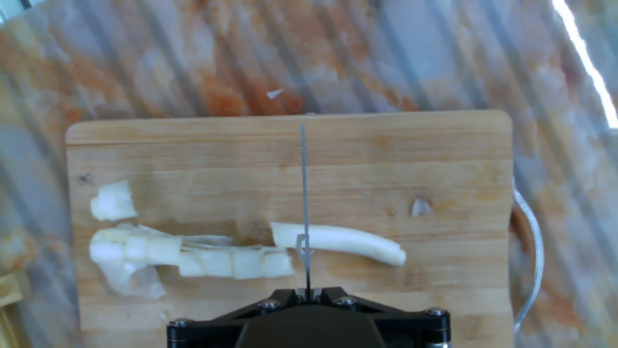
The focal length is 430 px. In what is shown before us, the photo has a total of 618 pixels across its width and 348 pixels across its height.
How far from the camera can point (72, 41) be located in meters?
0.344

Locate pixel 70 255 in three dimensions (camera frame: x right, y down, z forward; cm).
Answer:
(-19.5, 6.1, 35.2)

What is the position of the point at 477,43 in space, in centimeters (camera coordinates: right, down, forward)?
(13.4, -11.0, 35.5)

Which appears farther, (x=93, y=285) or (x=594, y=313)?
(x=594, y=313)

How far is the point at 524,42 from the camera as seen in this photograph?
1.169 ft

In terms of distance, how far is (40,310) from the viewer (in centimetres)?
35.3

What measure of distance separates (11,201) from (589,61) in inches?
18.93

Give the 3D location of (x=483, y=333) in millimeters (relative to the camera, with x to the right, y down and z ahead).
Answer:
(136, 122, 350)

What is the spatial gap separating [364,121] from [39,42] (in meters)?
0.263

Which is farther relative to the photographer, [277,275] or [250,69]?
[250,69]

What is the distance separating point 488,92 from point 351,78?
0.370 ft

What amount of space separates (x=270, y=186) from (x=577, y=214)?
0.255m

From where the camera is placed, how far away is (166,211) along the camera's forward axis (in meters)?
0.336

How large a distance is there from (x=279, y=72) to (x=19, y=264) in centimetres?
26.0

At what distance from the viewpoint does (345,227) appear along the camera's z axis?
13.39 inches

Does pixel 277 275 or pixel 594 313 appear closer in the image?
pixel 277 275

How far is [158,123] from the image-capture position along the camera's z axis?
0.333 metres

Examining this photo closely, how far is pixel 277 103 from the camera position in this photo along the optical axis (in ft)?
1.158

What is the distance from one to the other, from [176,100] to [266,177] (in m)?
0.097

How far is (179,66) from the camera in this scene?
0.348 meters

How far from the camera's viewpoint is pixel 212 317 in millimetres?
341
